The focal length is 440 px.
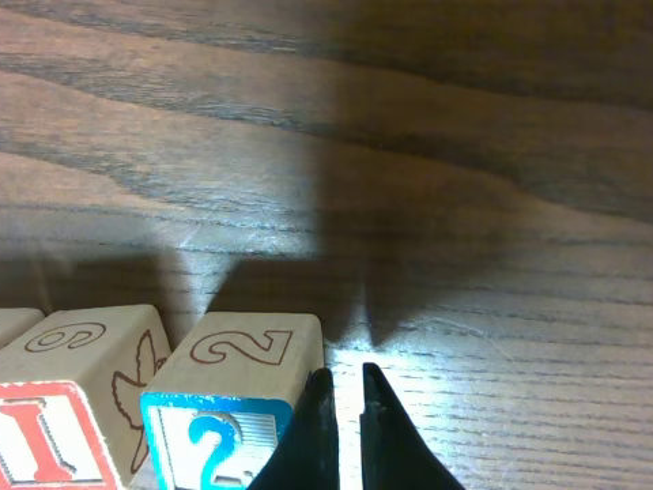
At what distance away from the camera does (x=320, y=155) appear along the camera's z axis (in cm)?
9.2

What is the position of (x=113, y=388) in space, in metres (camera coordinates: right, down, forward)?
(-0.045, 0.030, 0.093)

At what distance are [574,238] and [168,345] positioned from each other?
0.098m

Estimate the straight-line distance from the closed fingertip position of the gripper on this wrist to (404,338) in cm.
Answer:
2.3

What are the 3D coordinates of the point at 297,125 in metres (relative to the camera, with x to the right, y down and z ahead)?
(-0.006, -0.024, 0.091)

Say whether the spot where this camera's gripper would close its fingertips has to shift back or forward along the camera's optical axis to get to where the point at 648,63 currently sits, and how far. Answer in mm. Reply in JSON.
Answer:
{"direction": "back", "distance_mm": 17}

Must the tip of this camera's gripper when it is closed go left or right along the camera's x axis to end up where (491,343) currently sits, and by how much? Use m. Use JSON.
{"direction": "right", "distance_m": 0.037}

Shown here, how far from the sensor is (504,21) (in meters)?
0.079

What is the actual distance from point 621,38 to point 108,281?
0.397 feet

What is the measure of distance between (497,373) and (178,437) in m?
0.072

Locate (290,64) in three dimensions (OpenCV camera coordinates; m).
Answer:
(-0.007, -0.035, 0.087)

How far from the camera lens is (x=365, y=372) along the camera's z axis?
89 millimetres

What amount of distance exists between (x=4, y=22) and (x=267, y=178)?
0.205 feet

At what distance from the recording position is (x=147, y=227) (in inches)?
4.07

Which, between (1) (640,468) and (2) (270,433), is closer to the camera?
(2) (270,433)

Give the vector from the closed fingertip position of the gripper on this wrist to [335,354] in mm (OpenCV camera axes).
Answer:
(1, -8, 13)

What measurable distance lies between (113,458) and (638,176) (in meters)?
0.120

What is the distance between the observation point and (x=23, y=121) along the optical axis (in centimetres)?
9.8

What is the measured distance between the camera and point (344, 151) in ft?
0.299

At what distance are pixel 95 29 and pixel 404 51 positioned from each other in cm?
6.2

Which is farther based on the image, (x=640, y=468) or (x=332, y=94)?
(x=640, y=468)

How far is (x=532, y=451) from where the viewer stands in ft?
0.361

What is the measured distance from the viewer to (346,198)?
0.094 meters

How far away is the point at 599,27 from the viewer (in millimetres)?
77

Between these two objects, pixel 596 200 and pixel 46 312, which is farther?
pixel 46 312
